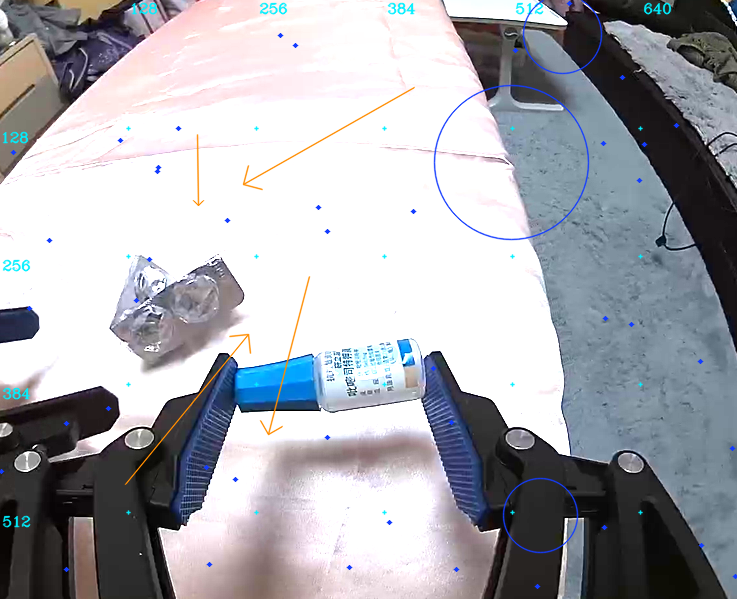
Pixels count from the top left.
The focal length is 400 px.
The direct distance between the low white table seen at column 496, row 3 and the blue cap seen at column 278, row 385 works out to 1146 millimeters.
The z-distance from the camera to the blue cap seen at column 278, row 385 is 111 millimeters.
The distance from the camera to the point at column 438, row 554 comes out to 126 millimeters.
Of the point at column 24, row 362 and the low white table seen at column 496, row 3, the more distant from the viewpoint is the low white table seen at column 496, row 3.
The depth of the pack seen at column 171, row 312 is 156 millimeters.
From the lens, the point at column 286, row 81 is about 326 millimeters away.
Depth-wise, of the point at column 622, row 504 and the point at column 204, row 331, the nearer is the point at column 622, row 504.
